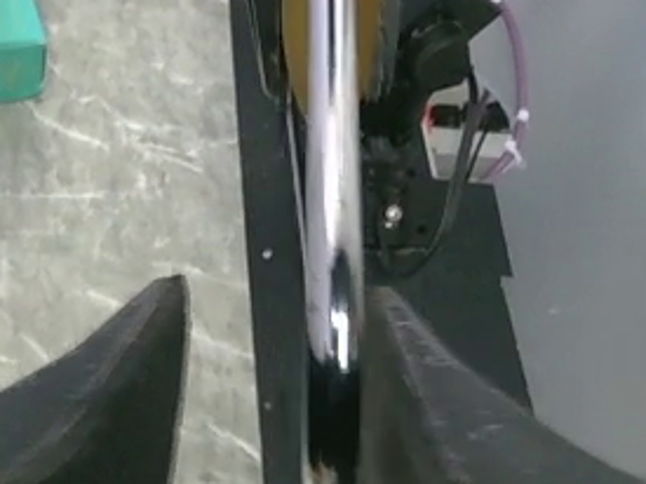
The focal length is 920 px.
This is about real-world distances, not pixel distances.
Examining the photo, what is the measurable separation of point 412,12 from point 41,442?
404 millimetres

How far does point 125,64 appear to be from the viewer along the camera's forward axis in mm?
560

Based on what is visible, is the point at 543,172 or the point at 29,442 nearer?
the point at 29,442

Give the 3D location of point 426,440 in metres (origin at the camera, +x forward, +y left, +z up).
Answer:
(0.086, -0.009, -0.018)

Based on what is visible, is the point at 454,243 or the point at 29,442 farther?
the point at 454,243

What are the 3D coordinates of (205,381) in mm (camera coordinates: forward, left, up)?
(473, 60, -71)

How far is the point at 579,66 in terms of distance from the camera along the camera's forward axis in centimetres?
66.9

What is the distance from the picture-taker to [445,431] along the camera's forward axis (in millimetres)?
87

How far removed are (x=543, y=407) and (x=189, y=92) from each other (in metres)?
0.278

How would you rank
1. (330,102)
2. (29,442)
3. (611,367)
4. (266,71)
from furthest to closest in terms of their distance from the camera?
(611,367)
(266,71)
(330,102)
(29,442)

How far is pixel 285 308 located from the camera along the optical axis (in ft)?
1.672

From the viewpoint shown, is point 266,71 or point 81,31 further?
point 81,31

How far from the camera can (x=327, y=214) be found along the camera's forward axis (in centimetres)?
12.1

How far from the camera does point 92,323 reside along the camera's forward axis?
1.546ft

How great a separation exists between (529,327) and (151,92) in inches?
10.43

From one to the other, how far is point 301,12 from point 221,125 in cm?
41.7

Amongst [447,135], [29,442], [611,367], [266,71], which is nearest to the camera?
[29,442]

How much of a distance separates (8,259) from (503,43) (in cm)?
37.8

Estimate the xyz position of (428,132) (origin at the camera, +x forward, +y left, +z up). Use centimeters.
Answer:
(57.7, -6.6, 6.9)

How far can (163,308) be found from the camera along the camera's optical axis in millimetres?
128

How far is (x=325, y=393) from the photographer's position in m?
0.121

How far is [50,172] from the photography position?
0.507 meters

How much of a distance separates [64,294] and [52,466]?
1.352 feet
